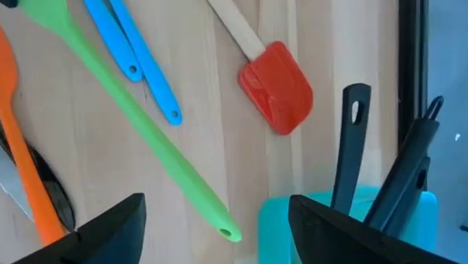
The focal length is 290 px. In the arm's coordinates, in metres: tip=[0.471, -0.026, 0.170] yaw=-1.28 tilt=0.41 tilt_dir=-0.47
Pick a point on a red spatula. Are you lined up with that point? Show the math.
Red spatula: at (275, 85)
Spot straight below the gripper: (151, 166)
Gap right in the image ≈ 0.127 m
Gap up in the image ≈ 0.082 m
Image right, in the arm's axes = (cos(yaw), sin(yaw)) = (cos(-1.28), sin(-1.28)) = (0.287, -0.958)
Image up, in the arm's axes = (-sin(yaw), cos(yaw)) = (0.958, 0.287)
Move = gap right · image right + gap up · image up = 0.127 · (0.287, -0.958) + 0.082 · (0.958, 0.287) = (0.115, -0.098) m
New position = tip + move = (0.471, -0.026) + (0.115, -0.098) = (0.586, -0.124) m
Length of the move = √(0.115² + (-0.098)²) = 0.151 m
Lined up (within 0.02 m)? 0.151 ≥ 0.02, so no
